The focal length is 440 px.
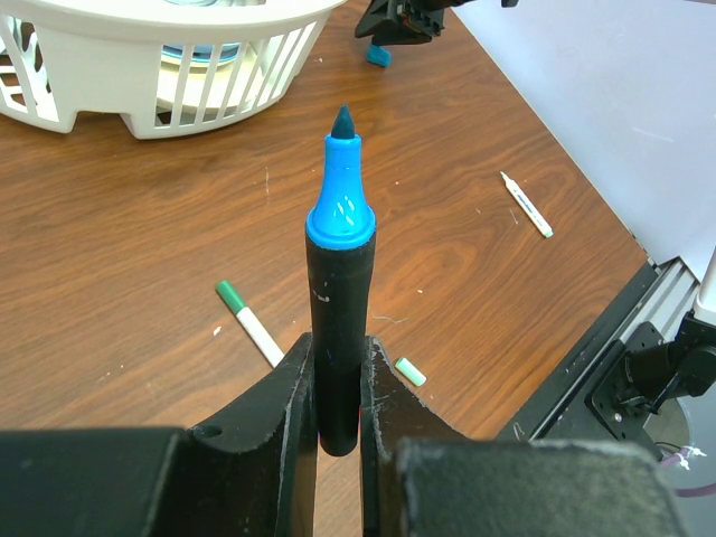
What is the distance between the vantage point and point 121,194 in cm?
37.3

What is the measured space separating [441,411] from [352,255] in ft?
1.175

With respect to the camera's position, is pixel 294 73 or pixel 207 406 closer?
pixel 207 406

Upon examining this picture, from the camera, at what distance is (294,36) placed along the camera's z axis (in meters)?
0.375

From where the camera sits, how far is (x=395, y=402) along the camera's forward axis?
9.3 centimetres

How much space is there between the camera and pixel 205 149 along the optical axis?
428 mm

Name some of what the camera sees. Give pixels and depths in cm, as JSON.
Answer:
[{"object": "blue-tipped black marker", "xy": [339, 286], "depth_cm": 9.9}, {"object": "table", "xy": [124, 235], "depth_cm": 35.9}, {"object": "white pen", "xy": [525, 205], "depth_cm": 60.8}, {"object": "basket", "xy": [179, 24], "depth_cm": 28.0}]

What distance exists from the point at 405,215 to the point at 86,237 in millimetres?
316

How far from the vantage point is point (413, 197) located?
1.719ft

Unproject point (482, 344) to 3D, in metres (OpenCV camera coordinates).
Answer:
(0.128, 0.078, 0.475)

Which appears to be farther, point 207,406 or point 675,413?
point 675,413

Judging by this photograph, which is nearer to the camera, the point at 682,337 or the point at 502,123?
the point at 682,337

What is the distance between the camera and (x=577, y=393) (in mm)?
500

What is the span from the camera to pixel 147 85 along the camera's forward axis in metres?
0.332

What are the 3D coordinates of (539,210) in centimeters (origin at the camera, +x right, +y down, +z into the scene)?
(25.0, -8.8, 62.3)

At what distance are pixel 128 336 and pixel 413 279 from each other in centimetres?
27.5

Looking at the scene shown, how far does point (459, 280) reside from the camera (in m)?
0.499

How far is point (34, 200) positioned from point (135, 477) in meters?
0.395
